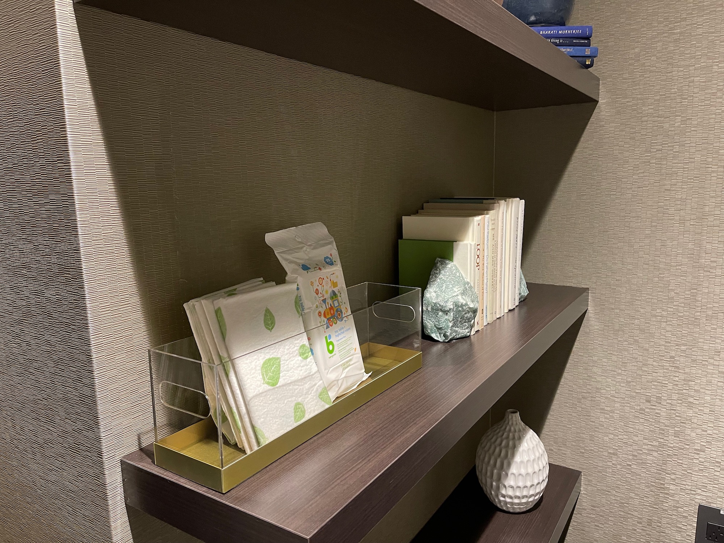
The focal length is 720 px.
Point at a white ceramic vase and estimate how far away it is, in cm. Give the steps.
Location: (512, 464)
Endpoints: (507, 409), (517, 512)
Apparent size = √((517 - 507)² + (512 - 409)²) = 103 px
Real size ≈ 19.3 cm
Depth = focal length × real size / apparent size = 720 × 19.3 / 103 = 134.9 cm
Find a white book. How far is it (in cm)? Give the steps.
Location: (501, 253)
Endpoints: (501, 198), (501, 315)
Apparent size = 315 - 198 = 117 px
Real size ≈ 20.1 cm
Depth = focal length × real size / apparent size = 720 × 20.1 / 117 = 123.7 cm
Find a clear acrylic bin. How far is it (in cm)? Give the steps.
Location: (213, 386)
Endpoints: (155, 443), (420, 323)
Apparent size = √((420 - 155)² + (443 - 323)²) = 291 px
Real size ≈ 31.8 cm
Depth = focal length × real size / apparent size = 720 × 31.8 / 291 = 78.7 cm
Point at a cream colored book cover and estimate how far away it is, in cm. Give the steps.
Location: (519, 249)
Endpoints: (516, 304), (522, 200)
Apparent size = √((522 - 516)² + (304 - 200)²) = 104 px
Real size ≈ 19.3 cm
Depth = focal length × real size / apparent size = 720 × 19.3 / 104 = 133.6 cm
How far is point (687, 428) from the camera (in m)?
1.435
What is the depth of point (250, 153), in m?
0.891
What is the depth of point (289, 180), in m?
0.949
